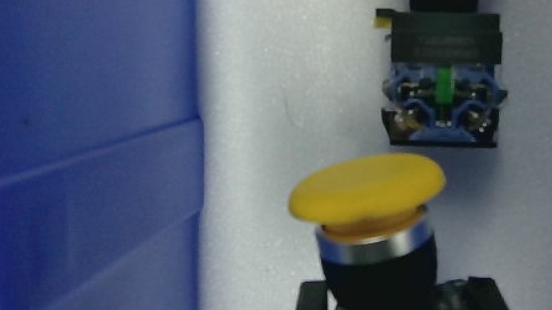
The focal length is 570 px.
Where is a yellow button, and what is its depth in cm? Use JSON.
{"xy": [384, 185], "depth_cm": 14.3}
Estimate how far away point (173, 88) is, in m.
0.196
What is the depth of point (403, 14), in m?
0.175
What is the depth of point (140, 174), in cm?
17.2
